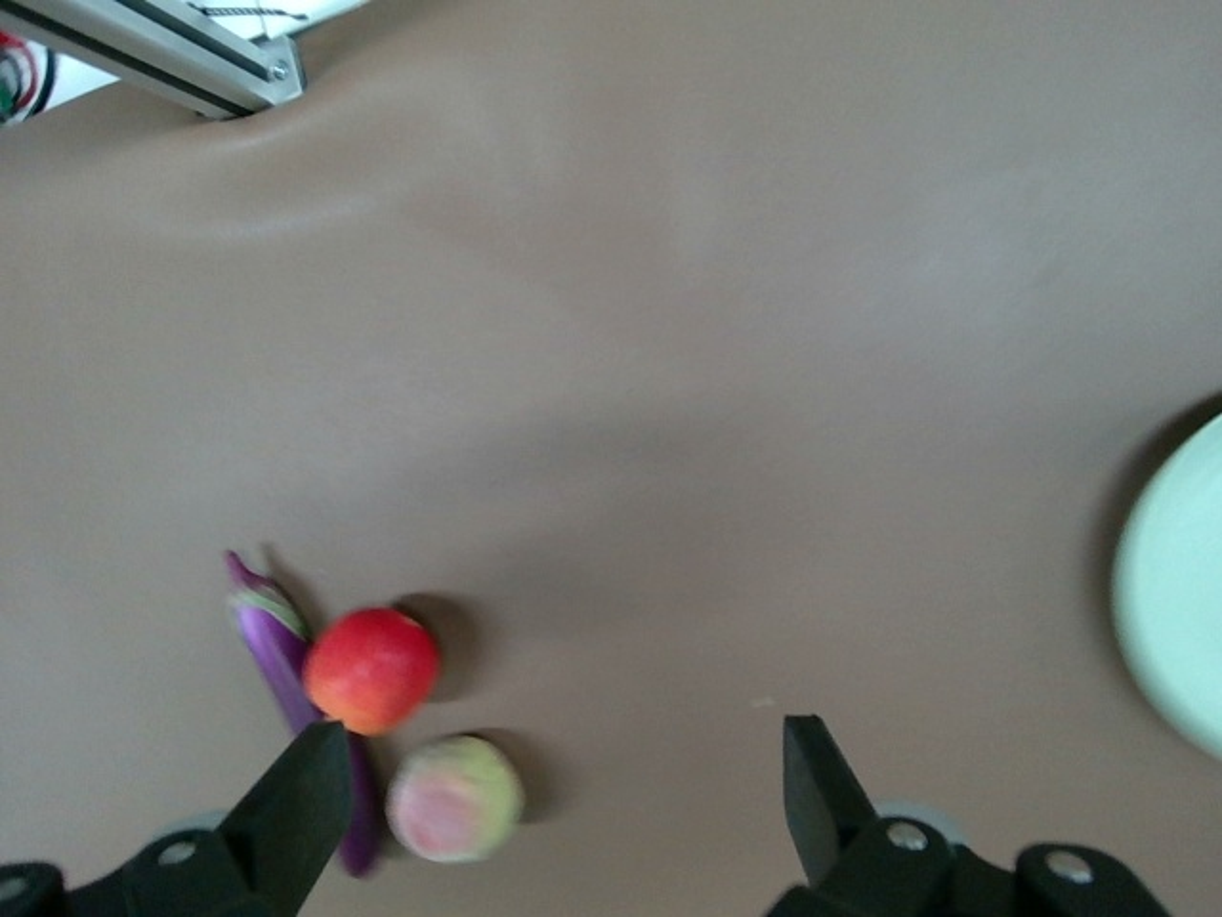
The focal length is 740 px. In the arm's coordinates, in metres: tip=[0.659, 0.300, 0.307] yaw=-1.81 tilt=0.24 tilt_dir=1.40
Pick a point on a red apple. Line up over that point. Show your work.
Red apple: pixel (371, 669)
Where the gripper would land: (712, 492)
Offset right in the image ≈ -0.205 m
Offset up in the image ≈ -0.108 m
Image right, in the arm's axes = (cos(yaw), sin(yaw)) = (cos(-1.81), sin(-1.81)) = (-0.237, -0.972)
Image up, in the arm's axes = (-sin(yaw), cos(yaw)) = (0.972, -0.237)
Move = offset right × image right + offset up × image up = -0.205 × (-0.237, -0.972) + (-0.108) × (0.972, -0.237) = (-0.056, 0.225) m
New position = tip + move = (0.659, 0.300) + (-0.056, 0.225) = (0.603, 0.525) m
Distance to move = √((-0.056)² + 0.225²) = 0.232 m
Lined up before moving (within 0.02 m)? 0.232 ≥ 0.02, so no
